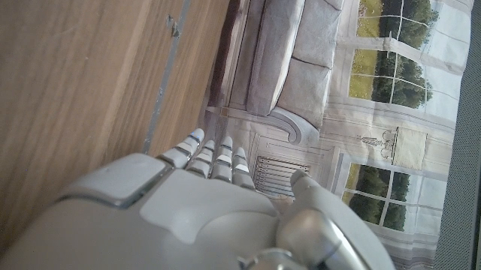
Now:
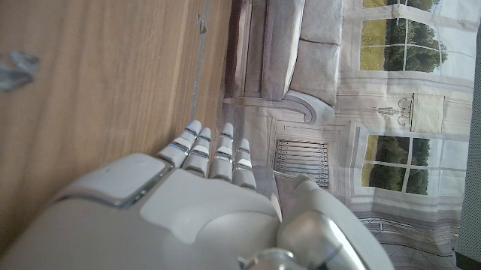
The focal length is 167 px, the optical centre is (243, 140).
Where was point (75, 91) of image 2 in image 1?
out of view
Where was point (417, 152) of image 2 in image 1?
[397, 186]
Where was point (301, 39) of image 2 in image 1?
[293, 57]
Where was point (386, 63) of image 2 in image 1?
[374, 93]
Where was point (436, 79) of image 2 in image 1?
[420, 116]
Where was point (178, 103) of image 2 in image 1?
[126, 112]
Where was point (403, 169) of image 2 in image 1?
[382, 202]
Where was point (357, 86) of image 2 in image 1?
[344, 112]
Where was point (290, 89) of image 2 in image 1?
[277, 106]
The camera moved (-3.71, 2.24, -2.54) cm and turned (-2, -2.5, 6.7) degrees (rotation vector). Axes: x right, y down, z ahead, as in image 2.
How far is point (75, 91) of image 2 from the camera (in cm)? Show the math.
In image 1: out of view, so can't triangulate
Depth by eye ≈ 7.6 cm
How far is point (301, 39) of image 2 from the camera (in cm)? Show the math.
In image 1: (293, 57)
Lens distortion: small, but non-square pixels can throw off triangulation
Depth by eye ≈ 54.2 cm
